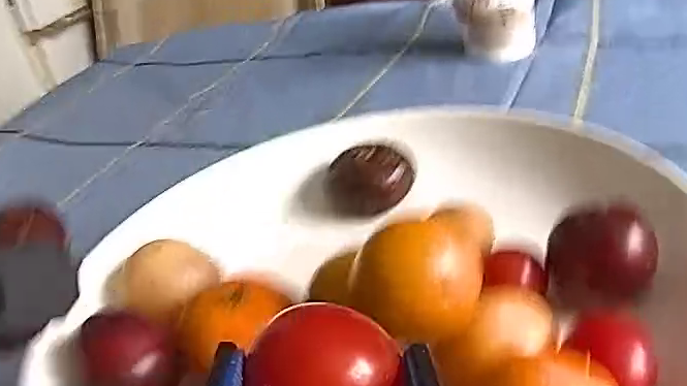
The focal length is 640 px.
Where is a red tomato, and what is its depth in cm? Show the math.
Position in the image: (323, 371)
Edges: (245, 379), (401, 379)
Size in the image = 401 - 245 = 156 px
Real size ≈ 2.9 cm
Depth = focal length * real size / size in the image = 640 * 2.9 / 156 = 11.9 cm
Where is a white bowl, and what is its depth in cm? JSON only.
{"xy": [255, 212], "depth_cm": 31.2}
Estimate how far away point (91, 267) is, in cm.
26.4
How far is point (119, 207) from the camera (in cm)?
39.2
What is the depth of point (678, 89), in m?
0.35
